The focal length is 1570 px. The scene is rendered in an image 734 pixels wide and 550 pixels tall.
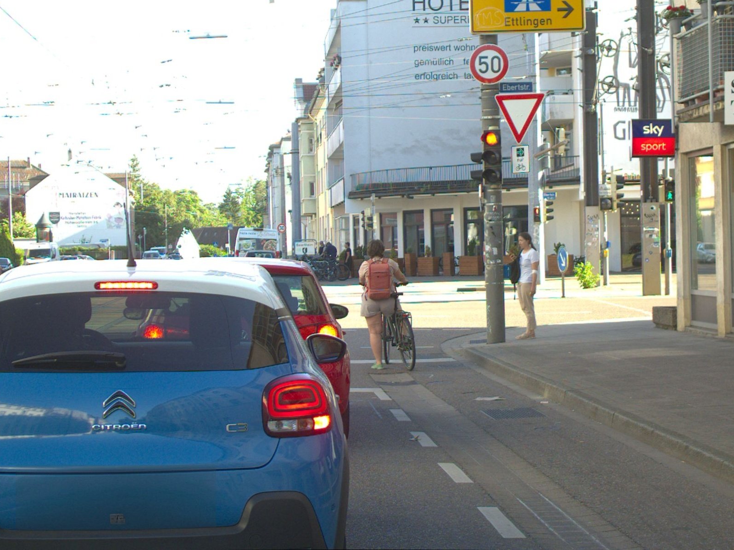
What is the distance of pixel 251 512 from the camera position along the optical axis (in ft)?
18.3

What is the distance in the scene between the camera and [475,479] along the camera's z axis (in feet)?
34.8

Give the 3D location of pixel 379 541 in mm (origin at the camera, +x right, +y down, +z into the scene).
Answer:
(64, 1405, 8325)

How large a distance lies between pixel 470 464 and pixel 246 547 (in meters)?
6.04

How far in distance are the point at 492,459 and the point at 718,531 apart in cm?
357

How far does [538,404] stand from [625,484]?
202 inches

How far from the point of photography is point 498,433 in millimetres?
13306

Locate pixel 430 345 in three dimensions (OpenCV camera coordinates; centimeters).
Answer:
(98, 109, 2423)

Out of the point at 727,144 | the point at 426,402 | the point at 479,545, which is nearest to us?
the point at 479,545

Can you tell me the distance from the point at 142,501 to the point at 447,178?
68.9 metres

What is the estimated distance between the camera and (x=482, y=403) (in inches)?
621

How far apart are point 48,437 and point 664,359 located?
1328 centimetres

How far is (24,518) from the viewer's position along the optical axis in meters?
5.49

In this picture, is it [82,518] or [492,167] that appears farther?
[492,167]

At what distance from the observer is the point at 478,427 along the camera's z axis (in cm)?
1383

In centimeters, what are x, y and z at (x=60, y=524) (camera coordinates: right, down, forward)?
(-107, 87, 551)

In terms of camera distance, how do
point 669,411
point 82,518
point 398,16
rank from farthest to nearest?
point 398,16 → point 669,411 → point 82,518

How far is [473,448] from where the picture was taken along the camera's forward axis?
12445mm

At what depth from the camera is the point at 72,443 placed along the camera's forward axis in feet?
18.3

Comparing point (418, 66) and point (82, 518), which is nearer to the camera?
point (82, 518)

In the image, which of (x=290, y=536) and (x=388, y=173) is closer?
(x=290, y=536)

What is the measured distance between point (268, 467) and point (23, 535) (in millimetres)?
886

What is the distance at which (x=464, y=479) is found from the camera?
418 inches
